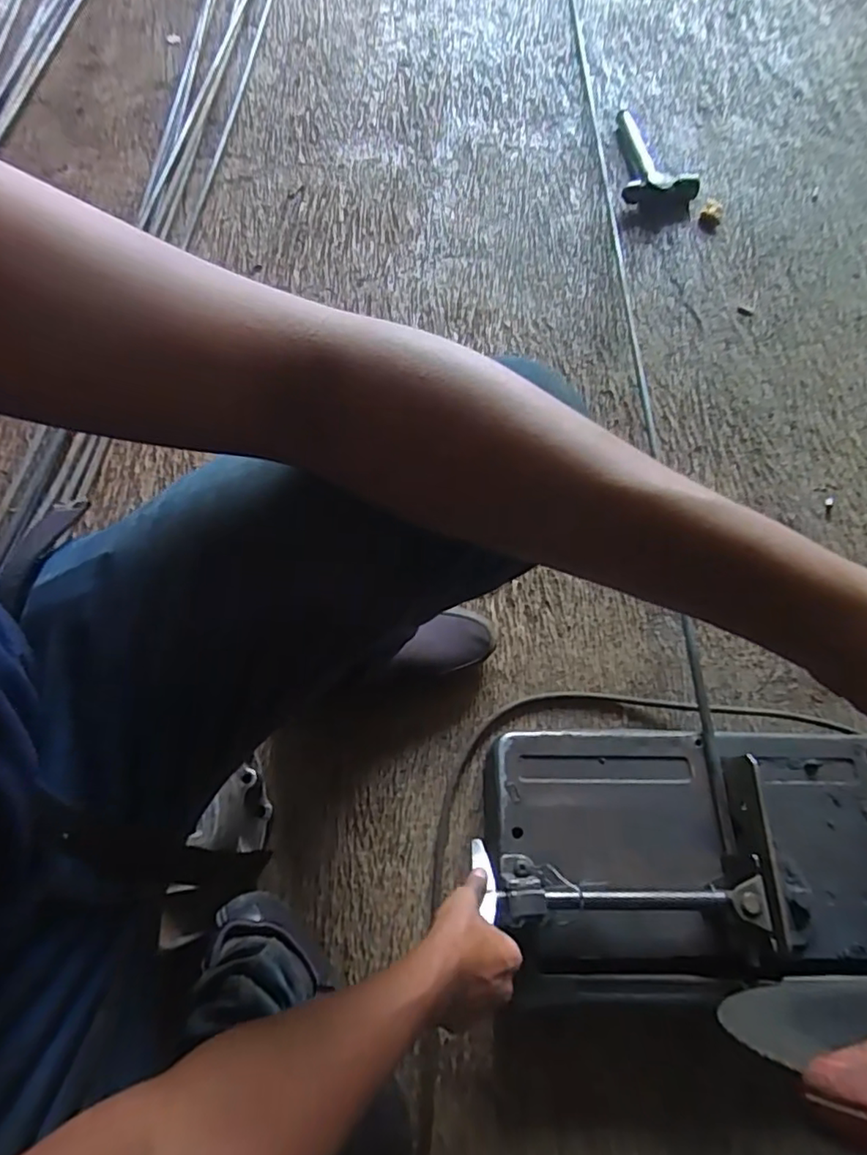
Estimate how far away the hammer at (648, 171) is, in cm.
109.8
